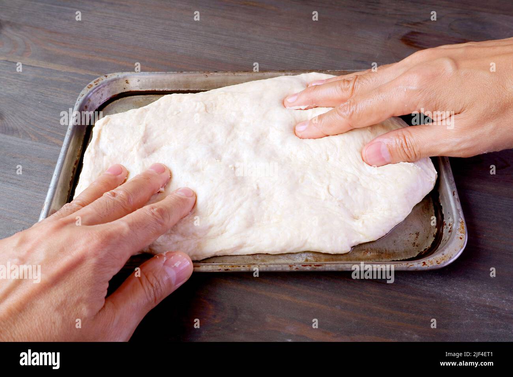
Query: Is it the case that point (144,188) lies farther from the camera than point (93,301)?
A. No
B. Yes
Result: B
Query: Depth to the dough at pixel (260,172), please.
A. 13.4 cm
B. 6.2 cm
C. 29.1 cm
Result: C
Query: Can you measure point (133,196) to the dough at pixel (260,172)?
A. 12.5 cm
B. 8.3 cm
Result: B
Query: what is distance of the baking tray to the camera
A. 18.2 cm
B. 29.0 cm
C. 46.0 cm
Result: B
Query: Could you estimate how far point (289,249) is from the camera?
A. 71.4 cm
B. 44.6 cm
C. 27.8 cm
D. 17.4 cm
Result: C
Query: Depth of point (133,196) from the viewer?
A. 26.3 cm
B. 16.9 cm
C. 40.8 cm
Result: A
